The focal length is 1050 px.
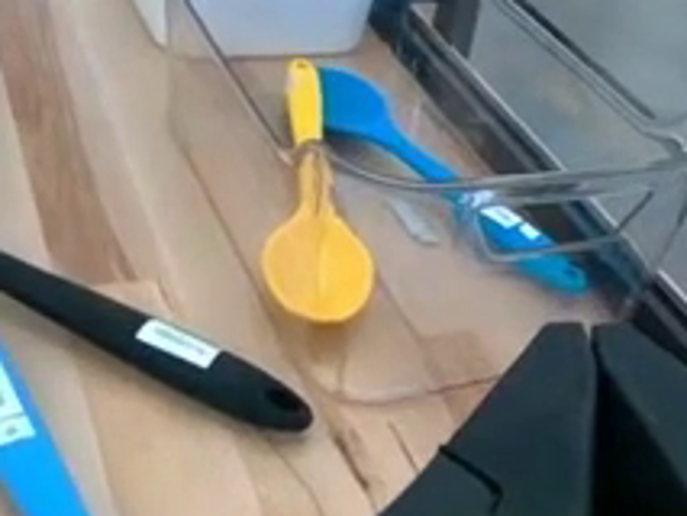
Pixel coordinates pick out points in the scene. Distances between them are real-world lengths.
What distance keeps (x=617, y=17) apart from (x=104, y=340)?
3.022 m

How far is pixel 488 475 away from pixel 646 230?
0.445 m

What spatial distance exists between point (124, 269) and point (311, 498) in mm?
137

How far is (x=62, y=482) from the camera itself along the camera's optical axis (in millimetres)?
339

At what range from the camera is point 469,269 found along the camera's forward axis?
481 millimetres

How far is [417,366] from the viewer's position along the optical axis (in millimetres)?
424

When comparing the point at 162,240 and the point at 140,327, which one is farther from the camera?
the point at 162,240

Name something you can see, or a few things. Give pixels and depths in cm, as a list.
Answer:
- yellow spoon (314, 249): 44.4 cm

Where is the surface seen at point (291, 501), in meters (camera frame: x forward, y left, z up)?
(0.361, 0.016, -0.080)

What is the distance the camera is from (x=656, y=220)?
1.623 feet

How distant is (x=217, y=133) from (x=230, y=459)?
216 millimetres

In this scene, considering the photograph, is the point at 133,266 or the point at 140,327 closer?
the point at 140,327

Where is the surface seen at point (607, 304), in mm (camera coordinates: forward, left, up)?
(470, -121, -21)

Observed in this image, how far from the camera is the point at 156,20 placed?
1.997 feet

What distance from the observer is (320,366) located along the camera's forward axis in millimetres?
416

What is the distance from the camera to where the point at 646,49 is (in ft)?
9.808

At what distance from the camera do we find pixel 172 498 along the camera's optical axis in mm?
357

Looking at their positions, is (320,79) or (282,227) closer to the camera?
(282,227)
